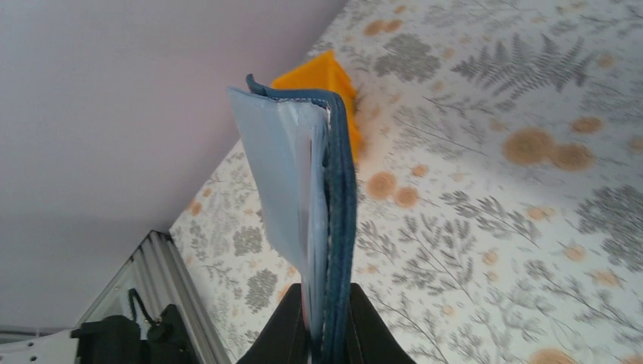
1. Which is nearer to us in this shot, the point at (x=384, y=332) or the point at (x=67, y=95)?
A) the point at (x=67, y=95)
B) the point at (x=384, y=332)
B) the point at (x=384, y=332)
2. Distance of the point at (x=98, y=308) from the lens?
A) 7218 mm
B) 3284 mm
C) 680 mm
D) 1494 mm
C) 680 mm
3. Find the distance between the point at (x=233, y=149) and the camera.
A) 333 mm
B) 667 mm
B) 667 mm
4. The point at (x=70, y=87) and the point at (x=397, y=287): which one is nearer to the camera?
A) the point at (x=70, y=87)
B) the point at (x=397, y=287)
B) the point at (x=397, y=287)
